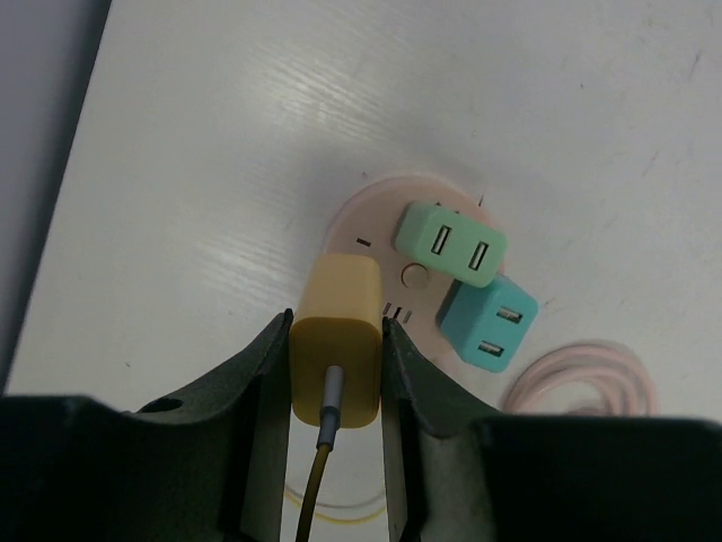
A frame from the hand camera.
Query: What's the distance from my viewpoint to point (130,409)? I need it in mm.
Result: about 279 millimeters
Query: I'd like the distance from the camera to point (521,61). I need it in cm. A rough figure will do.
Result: about 24 centimeters
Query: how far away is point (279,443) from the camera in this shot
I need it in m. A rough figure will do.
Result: about 0.10 meters
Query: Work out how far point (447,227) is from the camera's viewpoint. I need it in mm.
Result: about 187 millimeters
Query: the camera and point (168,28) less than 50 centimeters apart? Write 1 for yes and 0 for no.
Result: 1
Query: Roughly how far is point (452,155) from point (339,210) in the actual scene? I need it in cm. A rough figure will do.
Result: about 7 centimeters
